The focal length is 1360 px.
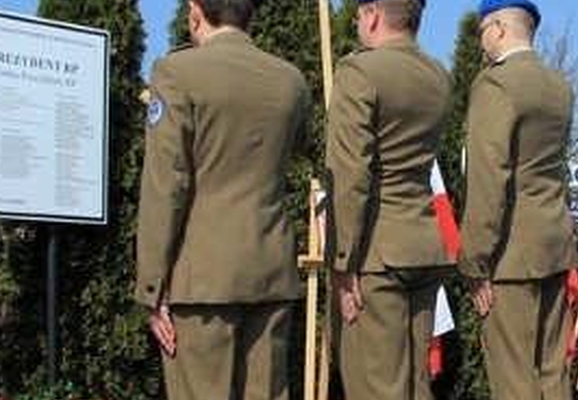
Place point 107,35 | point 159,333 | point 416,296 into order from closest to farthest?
point 159,333, point 416,296, point 107,35

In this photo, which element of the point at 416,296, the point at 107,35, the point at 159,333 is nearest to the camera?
the point at 159,333

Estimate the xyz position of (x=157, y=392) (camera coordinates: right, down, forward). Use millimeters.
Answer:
(-825, 1210, 8551)

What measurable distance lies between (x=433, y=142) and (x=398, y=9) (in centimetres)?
57

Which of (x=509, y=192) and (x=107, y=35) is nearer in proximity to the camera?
(x=509, y=192)

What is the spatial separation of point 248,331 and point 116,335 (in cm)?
350

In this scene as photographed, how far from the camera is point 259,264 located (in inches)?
189

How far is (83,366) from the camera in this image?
8.40 metres

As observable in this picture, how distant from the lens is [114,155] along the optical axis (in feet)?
27.7

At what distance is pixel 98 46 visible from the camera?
7839 mm

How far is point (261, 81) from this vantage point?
490cm

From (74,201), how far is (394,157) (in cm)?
268

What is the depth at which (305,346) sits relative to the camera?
894 cm

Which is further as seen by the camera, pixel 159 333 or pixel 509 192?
pixel 509 192

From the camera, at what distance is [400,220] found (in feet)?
18.1

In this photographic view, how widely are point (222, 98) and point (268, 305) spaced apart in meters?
0.77

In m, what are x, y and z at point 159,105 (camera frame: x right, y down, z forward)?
(-0.45, -0.33, 4.78)

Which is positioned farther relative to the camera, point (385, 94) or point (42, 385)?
point (42, 385)

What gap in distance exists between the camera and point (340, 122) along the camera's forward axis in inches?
213

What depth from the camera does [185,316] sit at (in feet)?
15.7

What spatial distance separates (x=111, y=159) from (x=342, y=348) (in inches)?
128

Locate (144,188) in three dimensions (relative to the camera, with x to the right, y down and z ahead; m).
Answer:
(-0.51, -0.04, 4.82)

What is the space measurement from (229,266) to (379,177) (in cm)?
109
